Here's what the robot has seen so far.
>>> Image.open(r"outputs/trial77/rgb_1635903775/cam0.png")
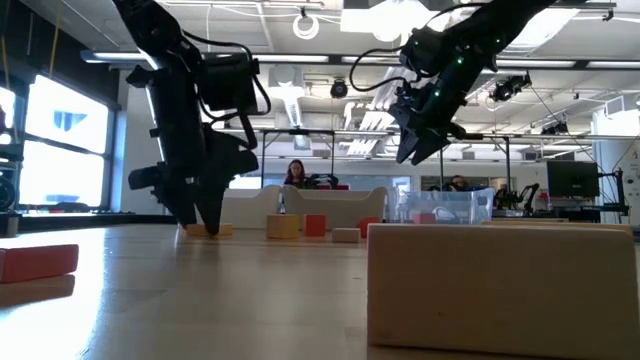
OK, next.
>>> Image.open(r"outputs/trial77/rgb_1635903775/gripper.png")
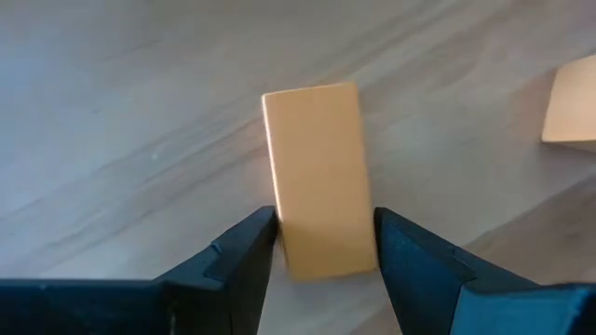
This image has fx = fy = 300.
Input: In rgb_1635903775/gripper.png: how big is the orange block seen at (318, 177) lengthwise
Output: 6.0 cm.
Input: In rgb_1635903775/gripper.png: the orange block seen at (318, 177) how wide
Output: 3.0 cm.
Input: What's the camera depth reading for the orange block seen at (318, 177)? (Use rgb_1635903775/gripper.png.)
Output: 9.5 cm.
